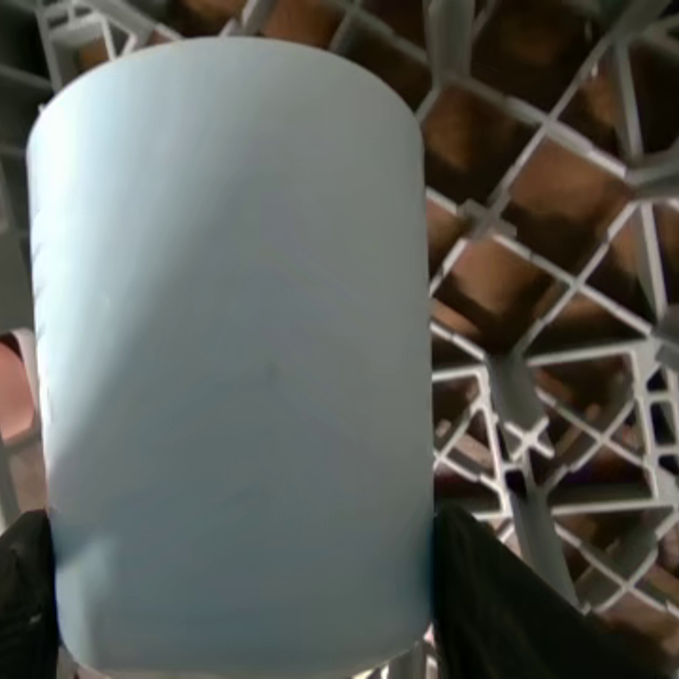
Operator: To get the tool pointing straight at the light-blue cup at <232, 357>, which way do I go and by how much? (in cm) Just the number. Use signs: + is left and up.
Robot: (+0.2, +3.7)
